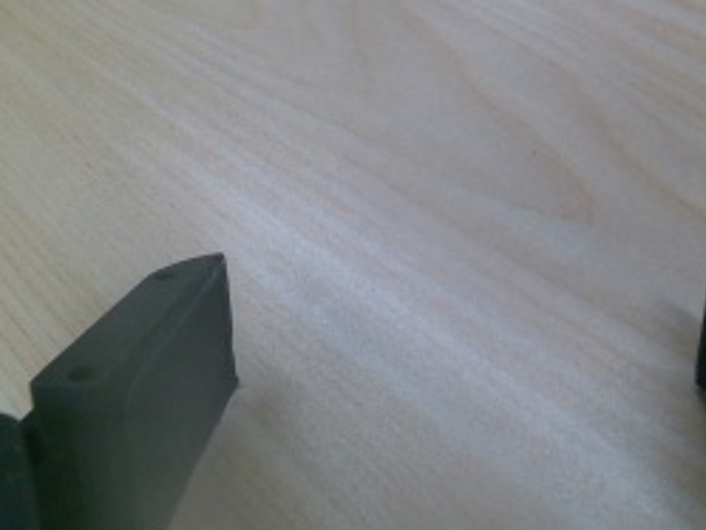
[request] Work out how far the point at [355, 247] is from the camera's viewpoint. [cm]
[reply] 12.1 centimetres
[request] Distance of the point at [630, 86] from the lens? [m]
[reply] 0.128 metres
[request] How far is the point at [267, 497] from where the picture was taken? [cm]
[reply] 10.3 centimetres
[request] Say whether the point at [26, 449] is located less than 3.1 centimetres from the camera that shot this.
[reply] no
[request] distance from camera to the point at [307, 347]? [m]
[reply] 0.114 metres
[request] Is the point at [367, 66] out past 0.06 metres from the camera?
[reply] yes
